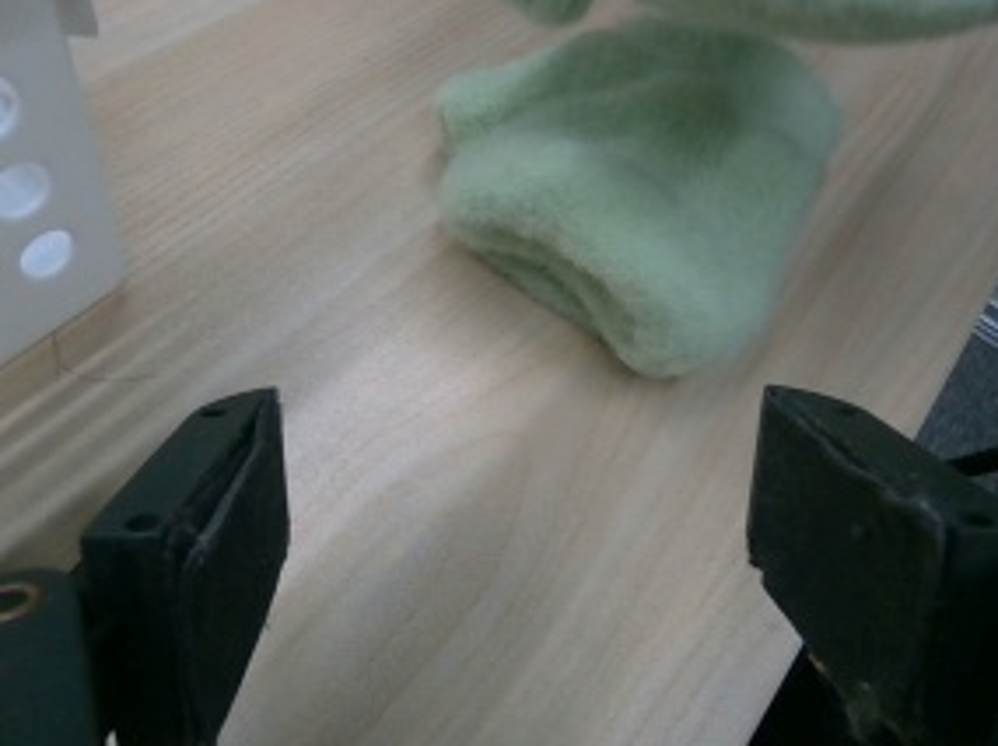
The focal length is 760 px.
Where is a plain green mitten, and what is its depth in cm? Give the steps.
Position in the image: (639, 145)
Endpoints: (440, 104), (789, 240)
Span in the image = √((789 − 440)² + (240 − 104)²) = 375 px
Real span ≈ 8.5 cm
Distance = focal length × real span / span in the image = 760 × 8.5 / 375 = 17.2 cm
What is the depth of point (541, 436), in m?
0.148
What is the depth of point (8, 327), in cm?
12.8
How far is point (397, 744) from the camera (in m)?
0.117
